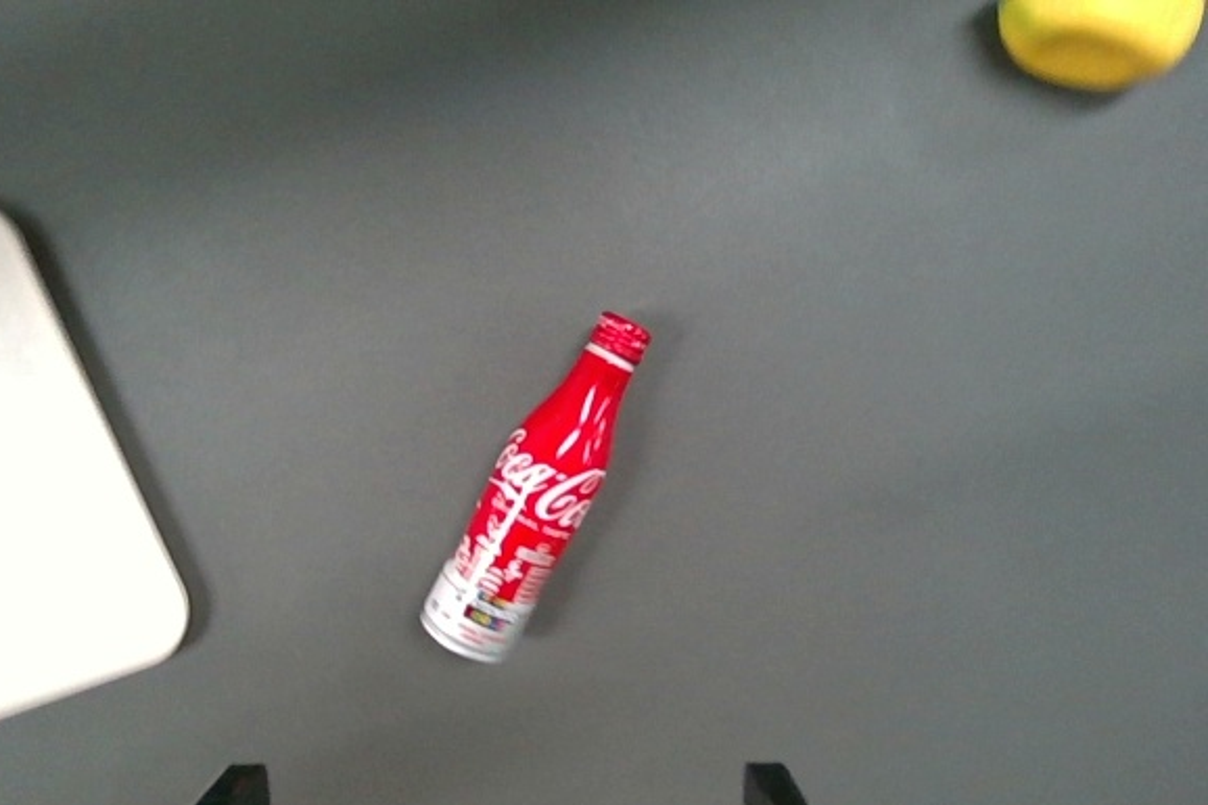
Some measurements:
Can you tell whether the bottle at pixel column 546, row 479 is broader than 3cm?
yes
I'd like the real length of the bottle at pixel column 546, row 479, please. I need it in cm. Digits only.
18.9
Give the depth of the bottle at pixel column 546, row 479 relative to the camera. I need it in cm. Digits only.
38.9
